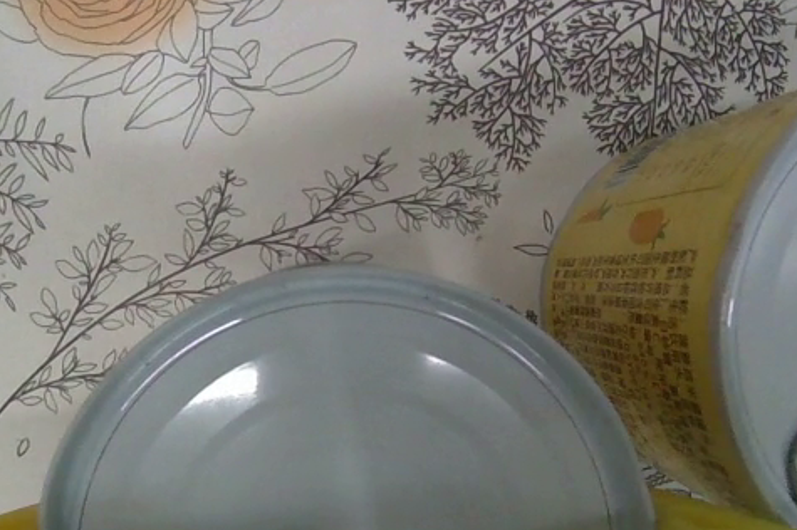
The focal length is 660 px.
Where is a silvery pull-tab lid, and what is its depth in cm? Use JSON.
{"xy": [341, 445], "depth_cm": 7.6}
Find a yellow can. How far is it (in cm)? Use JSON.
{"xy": [707, 269], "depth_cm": 8.2}
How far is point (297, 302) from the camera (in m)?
0.08
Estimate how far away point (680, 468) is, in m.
0.10
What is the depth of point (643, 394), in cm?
9.8
